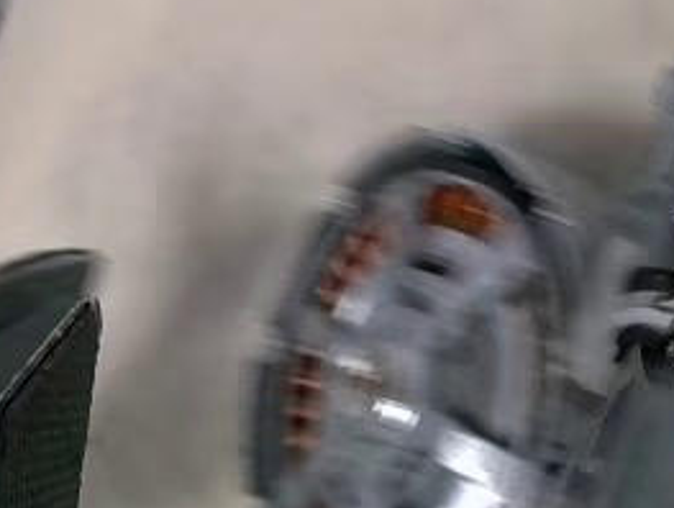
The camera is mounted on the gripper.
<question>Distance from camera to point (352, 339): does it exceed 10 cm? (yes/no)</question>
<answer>yes</answer>
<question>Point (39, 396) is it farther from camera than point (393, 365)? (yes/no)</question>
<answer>no</answer>
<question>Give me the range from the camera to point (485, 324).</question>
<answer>It's 14.8 cm away.</answer>
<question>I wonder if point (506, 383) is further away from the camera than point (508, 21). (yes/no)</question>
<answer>no</answer>
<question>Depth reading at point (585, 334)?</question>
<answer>12.8 cm.</answer>
